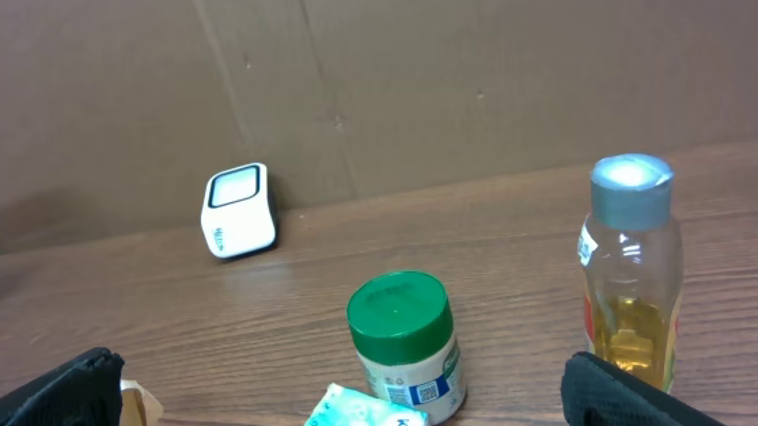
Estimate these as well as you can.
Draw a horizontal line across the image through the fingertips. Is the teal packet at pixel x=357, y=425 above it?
nope
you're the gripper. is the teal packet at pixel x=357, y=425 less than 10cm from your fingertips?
nope
